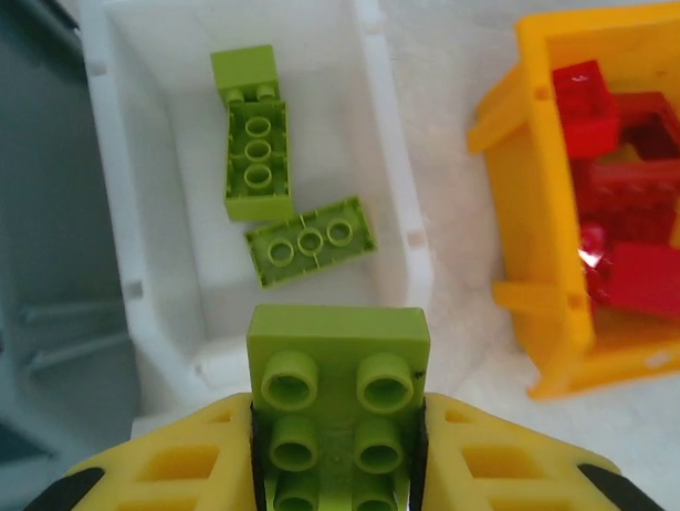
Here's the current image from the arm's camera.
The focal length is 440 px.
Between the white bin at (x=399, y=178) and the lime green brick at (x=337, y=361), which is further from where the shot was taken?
I think the white bin.
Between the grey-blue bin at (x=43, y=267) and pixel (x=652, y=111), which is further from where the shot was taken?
I think pixel (x=652, y=111).
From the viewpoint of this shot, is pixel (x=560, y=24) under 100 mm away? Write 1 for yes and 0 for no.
0
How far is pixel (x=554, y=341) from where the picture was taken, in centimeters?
The depth is 19.6 cm.
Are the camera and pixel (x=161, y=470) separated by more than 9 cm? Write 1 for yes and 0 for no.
0
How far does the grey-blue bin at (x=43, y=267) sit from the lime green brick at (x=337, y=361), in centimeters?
approx 13.4 cm
